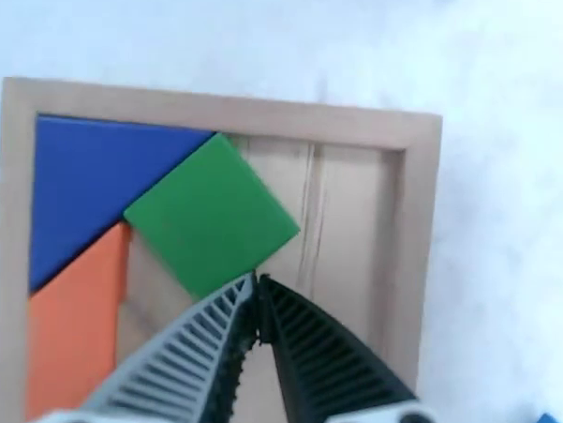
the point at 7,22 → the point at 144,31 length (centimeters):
4.3
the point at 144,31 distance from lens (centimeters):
13.3
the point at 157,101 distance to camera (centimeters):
13.5
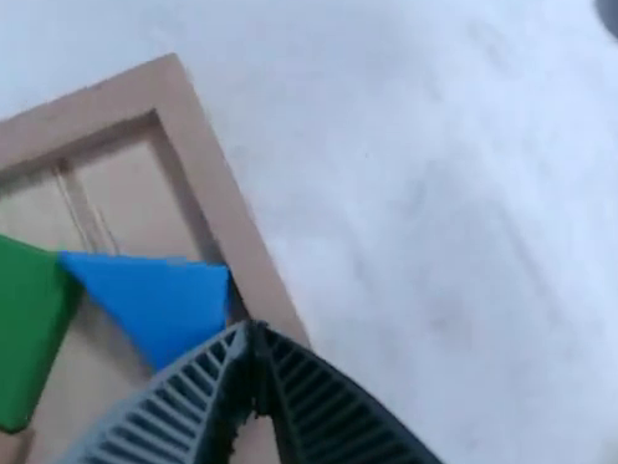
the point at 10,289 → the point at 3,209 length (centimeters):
2.2
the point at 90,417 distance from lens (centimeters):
13.1
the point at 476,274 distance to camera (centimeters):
13.8
